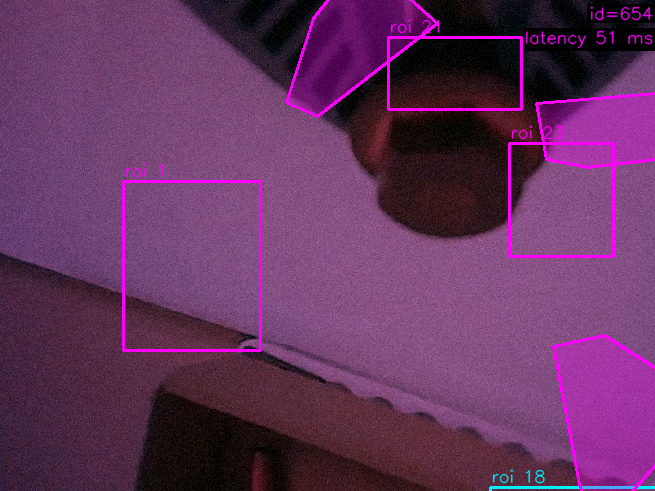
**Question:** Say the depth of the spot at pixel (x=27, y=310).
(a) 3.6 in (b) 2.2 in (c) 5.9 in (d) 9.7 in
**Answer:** d

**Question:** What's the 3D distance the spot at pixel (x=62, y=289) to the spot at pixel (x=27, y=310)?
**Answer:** 0.8 in.

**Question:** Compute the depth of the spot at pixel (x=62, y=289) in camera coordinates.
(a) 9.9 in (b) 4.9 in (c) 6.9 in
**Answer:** a

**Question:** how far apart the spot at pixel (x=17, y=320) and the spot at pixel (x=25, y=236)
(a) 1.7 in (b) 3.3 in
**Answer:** a

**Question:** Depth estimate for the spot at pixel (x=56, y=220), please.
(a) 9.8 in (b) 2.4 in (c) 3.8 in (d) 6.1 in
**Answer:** a

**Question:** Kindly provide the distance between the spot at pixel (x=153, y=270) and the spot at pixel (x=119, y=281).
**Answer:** 0.7 in.

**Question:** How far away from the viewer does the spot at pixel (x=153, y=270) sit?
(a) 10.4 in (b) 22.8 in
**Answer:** a

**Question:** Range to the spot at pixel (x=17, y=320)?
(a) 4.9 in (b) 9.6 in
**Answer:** b

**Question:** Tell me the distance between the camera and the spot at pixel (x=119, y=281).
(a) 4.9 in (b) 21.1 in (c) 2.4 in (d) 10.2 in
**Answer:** d

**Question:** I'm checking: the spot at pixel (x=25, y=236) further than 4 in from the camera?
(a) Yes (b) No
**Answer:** a

